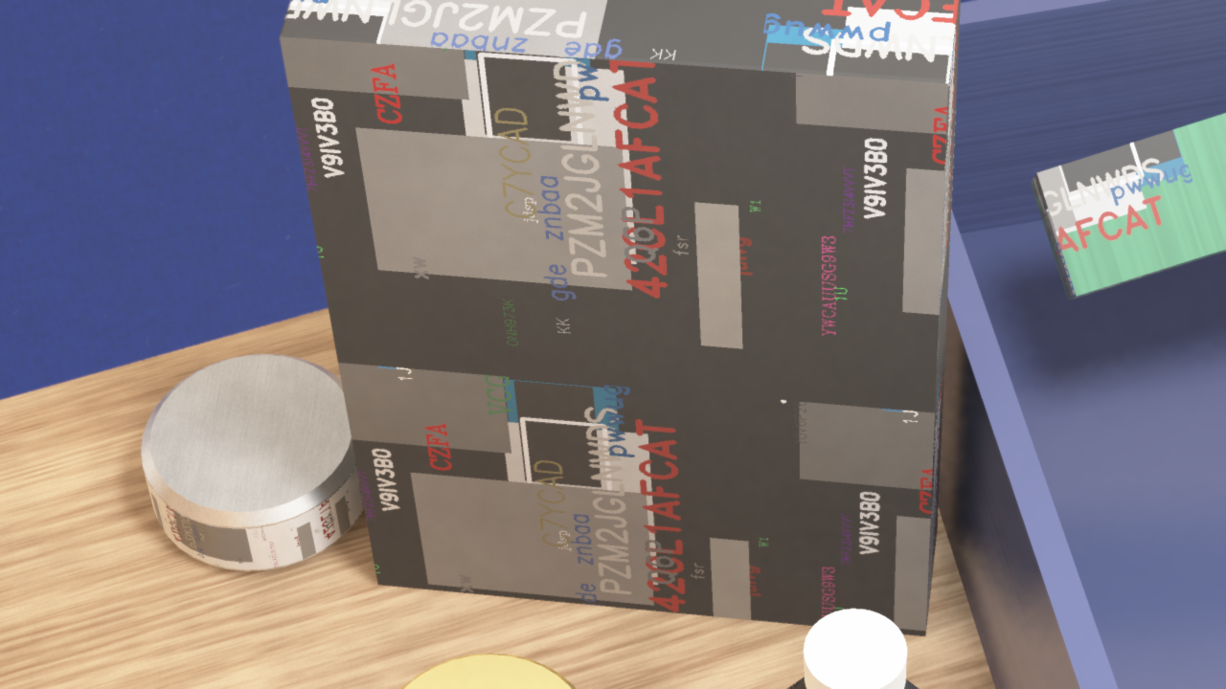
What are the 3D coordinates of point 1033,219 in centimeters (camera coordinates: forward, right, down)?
(127.6, 17.1, -5.1)

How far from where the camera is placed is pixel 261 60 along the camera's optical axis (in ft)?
8.99

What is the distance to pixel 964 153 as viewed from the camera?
123.9 centimetres

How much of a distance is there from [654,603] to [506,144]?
9.43 inches

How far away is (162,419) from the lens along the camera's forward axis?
1.19 metres

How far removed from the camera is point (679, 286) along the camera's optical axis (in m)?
1.02

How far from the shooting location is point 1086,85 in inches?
48.15

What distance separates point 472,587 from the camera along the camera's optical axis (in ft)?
3.83

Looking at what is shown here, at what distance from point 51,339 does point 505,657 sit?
1605mm

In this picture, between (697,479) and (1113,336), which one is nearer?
(697,479)

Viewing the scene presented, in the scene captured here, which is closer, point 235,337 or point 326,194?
point 326,194

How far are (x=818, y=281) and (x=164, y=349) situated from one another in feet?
5.16

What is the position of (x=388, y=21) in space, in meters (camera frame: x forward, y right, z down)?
(0.963, -0.069, -0.100)

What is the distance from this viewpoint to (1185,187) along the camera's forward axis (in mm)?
1104

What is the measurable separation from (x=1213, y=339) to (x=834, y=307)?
0.882ft

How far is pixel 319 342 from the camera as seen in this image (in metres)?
1.26

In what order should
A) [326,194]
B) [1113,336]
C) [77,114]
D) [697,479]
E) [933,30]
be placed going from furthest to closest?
1. [77,114]
2. [1113,336]
3. [697,479]
4. [326,194]
5. [933,30]
